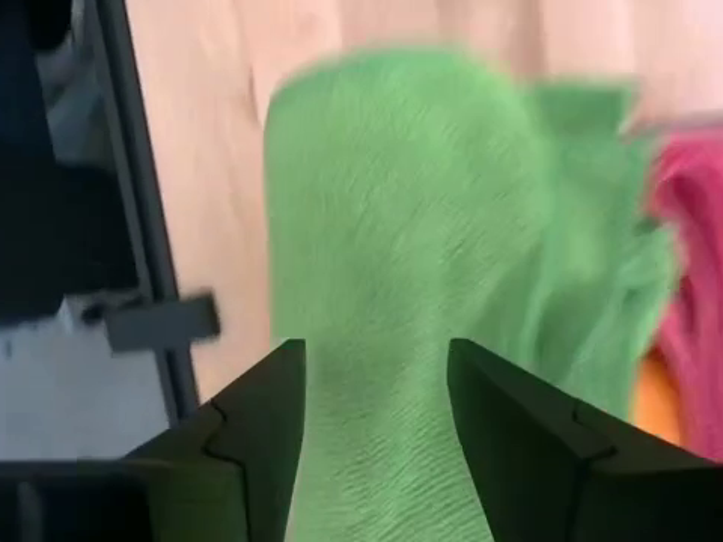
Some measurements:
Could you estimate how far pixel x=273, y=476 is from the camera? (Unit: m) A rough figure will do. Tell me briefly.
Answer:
From the viewpoint of this photo, pixel x=273, y=476 is 0.08m away.
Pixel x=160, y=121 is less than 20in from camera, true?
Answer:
Yes.
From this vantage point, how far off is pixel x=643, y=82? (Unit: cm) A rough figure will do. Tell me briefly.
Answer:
The depth of pixel x=643, y=82 is 24cm.
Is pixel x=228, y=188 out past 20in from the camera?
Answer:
No.
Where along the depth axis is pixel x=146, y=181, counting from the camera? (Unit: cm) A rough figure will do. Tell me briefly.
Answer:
Measured from the camera, pixel x=146, y=181 is 25cm away.
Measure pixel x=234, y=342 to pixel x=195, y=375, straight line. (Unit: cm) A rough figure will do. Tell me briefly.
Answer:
Straight-line distance, pixel x=234, y=342 to pixel x=195, y=375: 3cm.
